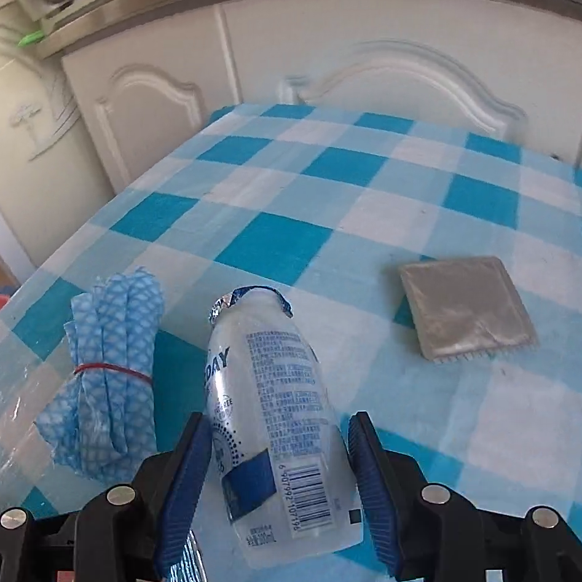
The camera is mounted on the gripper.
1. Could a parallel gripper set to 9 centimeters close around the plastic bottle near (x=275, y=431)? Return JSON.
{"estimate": true}
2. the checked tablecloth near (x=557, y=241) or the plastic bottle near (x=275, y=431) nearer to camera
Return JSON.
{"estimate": "plastic bottle"}
